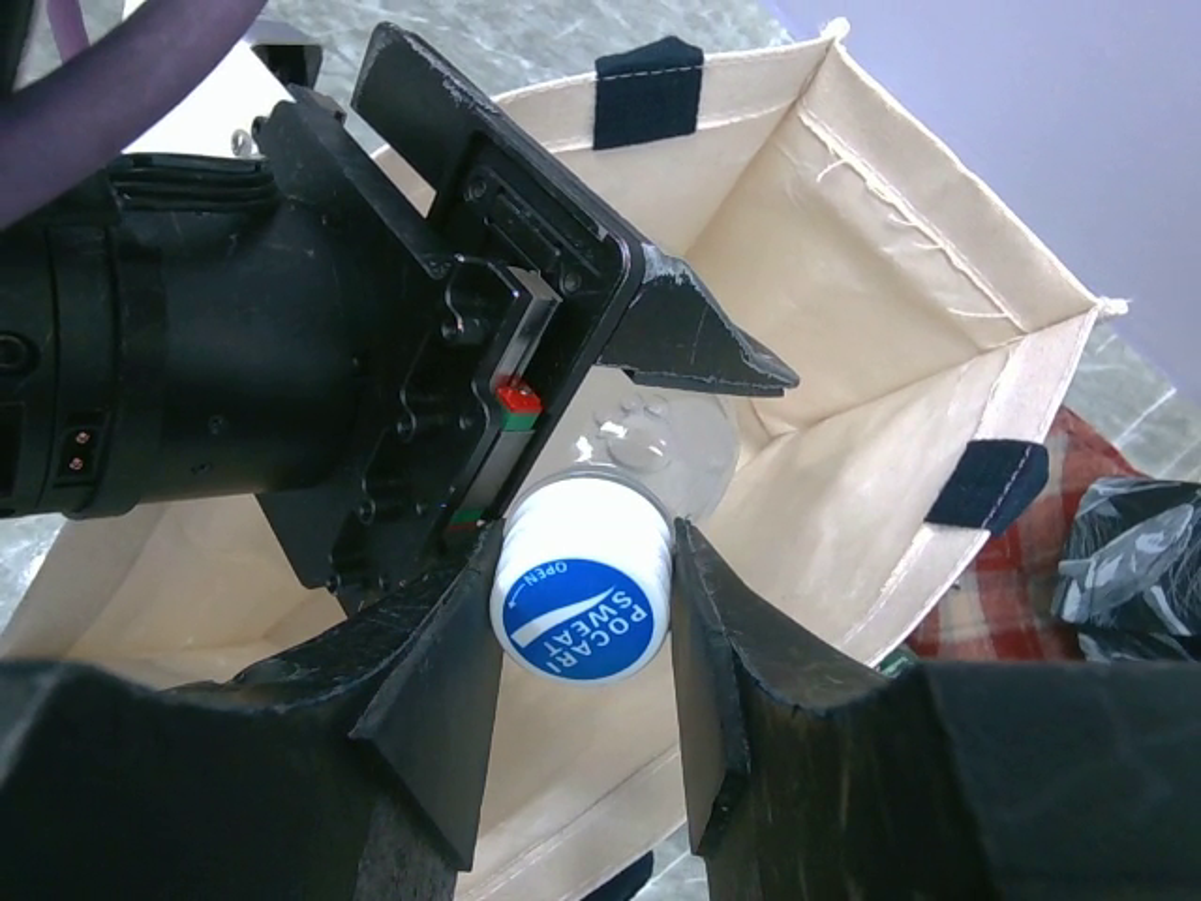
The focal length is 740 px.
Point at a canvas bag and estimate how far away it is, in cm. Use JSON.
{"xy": [931, 327], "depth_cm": 30.7}
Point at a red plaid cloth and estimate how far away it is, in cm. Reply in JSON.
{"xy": [995, 618], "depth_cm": 48.7}
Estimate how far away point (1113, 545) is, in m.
0.403
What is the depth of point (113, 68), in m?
0.068
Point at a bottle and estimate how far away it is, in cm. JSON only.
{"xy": [635, 458], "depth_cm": 14.6}
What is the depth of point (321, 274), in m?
0.123
